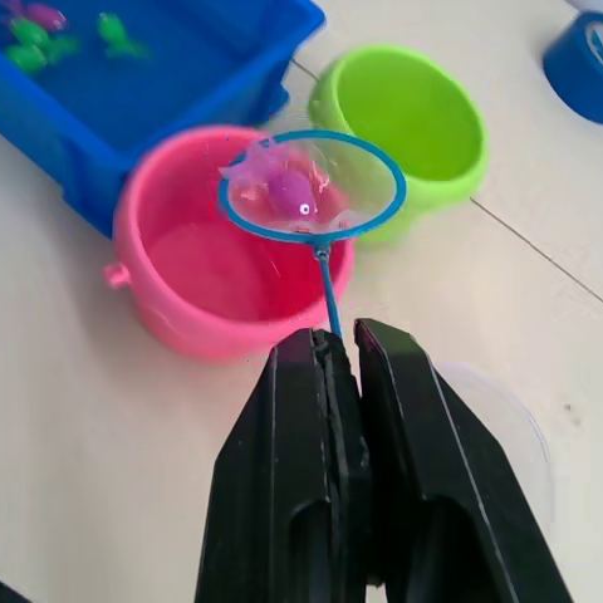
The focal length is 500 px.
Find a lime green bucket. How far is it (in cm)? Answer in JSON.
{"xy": [386, 94], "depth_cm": 31.8}
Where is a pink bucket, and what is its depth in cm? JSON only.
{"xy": [221, 292], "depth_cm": 29.3}
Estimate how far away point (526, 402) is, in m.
0.349
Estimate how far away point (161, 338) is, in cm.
27.7
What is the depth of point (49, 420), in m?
0.246
